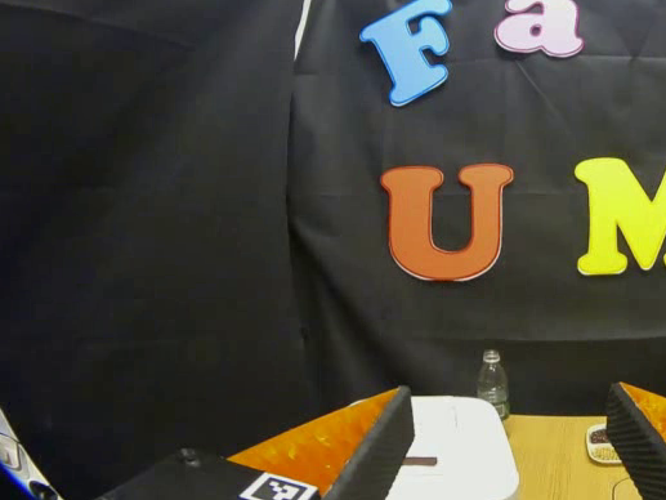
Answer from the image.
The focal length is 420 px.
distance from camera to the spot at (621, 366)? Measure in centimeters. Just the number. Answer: 70.0
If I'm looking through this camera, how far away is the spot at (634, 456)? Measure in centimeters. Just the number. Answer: 9.1
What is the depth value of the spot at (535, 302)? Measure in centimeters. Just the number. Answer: 79.8
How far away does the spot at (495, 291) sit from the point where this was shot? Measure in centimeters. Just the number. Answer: 83.9
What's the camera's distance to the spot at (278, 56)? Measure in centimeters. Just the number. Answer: 98.9
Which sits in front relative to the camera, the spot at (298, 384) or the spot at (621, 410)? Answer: spot at (621, 410)
